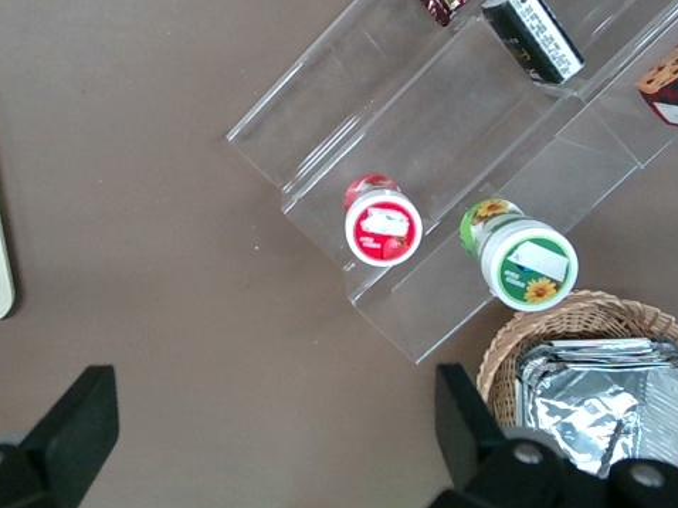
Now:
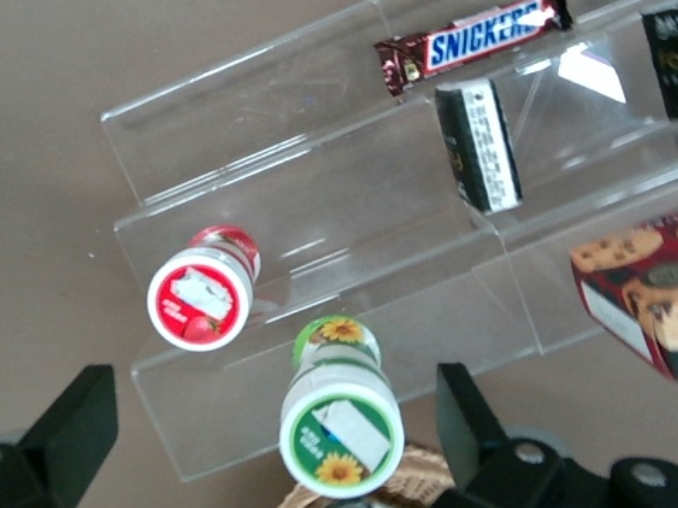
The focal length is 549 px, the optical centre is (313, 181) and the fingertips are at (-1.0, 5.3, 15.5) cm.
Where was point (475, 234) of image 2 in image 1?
[559, 101]
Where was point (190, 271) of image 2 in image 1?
[371, 210]
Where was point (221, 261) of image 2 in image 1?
[389, 195]
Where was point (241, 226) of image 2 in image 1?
[376, 171]
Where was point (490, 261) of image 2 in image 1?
[574, 117]
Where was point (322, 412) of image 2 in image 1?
[514, 255]
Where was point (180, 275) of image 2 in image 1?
[365, 216]
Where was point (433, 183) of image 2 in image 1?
[505, 80]
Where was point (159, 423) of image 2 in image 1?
[382, 329]
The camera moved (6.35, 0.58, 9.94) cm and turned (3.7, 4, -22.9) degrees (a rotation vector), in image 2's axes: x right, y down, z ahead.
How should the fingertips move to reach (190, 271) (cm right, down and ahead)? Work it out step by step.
Match in image 1: (371, 210)
Lens distortion: small
With the camera's turn undone = (371, 210) rotated by (-3.7, -4, 22.9) degrees = (311, 257)
Shift in x = 311 - 190 = 121 px
Pixels from centre = 311 - 313 = -2 px
Depth = (focal length × move right - pixels from centre × move ahead) / shift = (549 × 6.35 - (-2) × 9.94) / 121 = (3486.15 - (-19.88)) / 121 = 3506.03 / 121 = 29.0 cm
Right of the camera = (x - centre x) × depth / focal length = (190 - 313) × 29.0 / 549 = -6.5 cm
Down from the camera = (y - centre y) × depth / focal length = (271 - 181) × 29.0 / 549 = 4.8 cm
From the fingertips = (right, down, depth) - fingertips = (-6.5, 4.8, 29.0) - (-1.0, 5.3, 15.5) = (-5.5, -0.5, 13.5) cm
Between the fingers? no
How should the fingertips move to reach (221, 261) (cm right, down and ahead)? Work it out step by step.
Match in image 1: (389, 195)
Lens distortion: small
With the camera's turn undone = (389, 195) rotated by (-3.7, -4, 22.9) degrees = (333, 250)
Shift in x = 333 - 221 = 112 px
Pixels from centre = 333 - 313 = 20 px
Depth = (focal length × move right - pixels from centre × move ahead) / shift = (549 × 6.35 - 20 × 9.94) / 112 = (3486.15 - 198.8) / 112 = 3287.35 / 112 = 29.4 cm
Right of the camera = (x - centre x) × depth / focal length = (221 - 313) × 29.4 / 549 = -4.9 cm
Down from the camera = (y - centre y) × depth / focal length = (261 - 181) × 29.4 / 549 = 4.3 cm
From the fingertips = (right, down, depth) - fingertips = (-4.9, 4.3, 29.4) - (-1.0, 5.3, 15.5) = (-3.9, -1.0, 13.9) cm
Between the fingers? no
